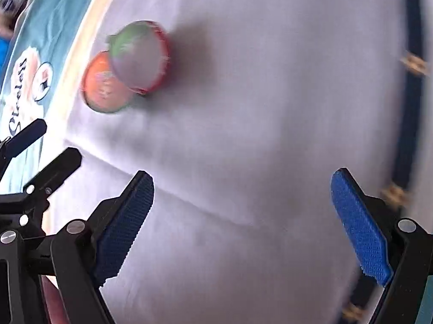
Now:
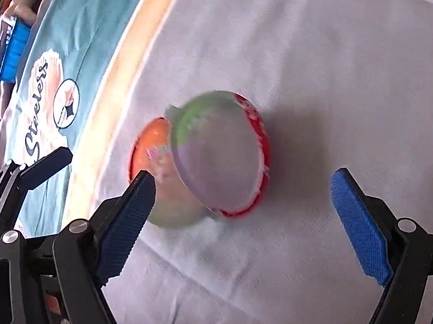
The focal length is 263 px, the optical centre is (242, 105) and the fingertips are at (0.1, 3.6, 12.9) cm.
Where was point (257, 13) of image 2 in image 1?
out of view
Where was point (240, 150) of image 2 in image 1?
[150, 50]
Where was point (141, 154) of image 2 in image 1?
[91, 78]
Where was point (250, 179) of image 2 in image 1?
[156, 66]
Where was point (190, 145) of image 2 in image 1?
[121, 60]
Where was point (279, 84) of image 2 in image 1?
[178, 14]
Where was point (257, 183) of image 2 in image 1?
[161, 67]
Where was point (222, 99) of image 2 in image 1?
[140, 26]
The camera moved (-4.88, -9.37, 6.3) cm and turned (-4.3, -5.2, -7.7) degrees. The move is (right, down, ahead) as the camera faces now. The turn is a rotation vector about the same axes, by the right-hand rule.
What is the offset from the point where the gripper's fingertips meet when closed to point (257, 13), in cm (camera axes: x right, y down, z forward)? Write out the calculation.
In image 1: out of view, so can't triangulate
Depth ≈ 17.9 cm
Right of the camera ≈ 1.0 cm
Down from the camera ≈ -6.6 cm
Offset = (right, down, depth) − fingertips = (1.0, -6.6, 17.9) − (0.1, 3.6, 12.9) = (0.9, -10.2, 5.0) cm
Would closing now pinch that exact spot? no
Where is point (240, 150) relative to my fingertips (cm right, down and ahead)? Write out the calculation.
In image 1: (150, 50)
Lens distortion: small
With the camera's turn undone = (150, 50) rotated by (4.3, 5.2, 7.7) degrees = (184, 21)
Parallax in y = 21 − 150 = -129 px
Pixels from centre = 21 − 105 = -84 px
Depth = (focal length × move down − pixels from centre × move ahead) / parallax = (263 × (-9.37) − (-84) × 6.3) / (-129) = (-2464.31 − (-529.2)) / (-129) = -1935.11 / (-129) = 15.0 cm
Right of the camera = (x − centre x) × depth / focal length = (240 − 242) × 15.0 / 263 = -0.1 cm
Down from the camera = (y − centre y) × depth / focal length = (150 − 105) × 15.0 / 263 = 2.6 cm
Offset = (right, down, depth) − fingertips = (-0.1, 2.6, 15.0) − (0.1, 3.6, 12.9) = (-0.2, -1.0, 2.1) cm
Would closing now pinch that exact spot? no
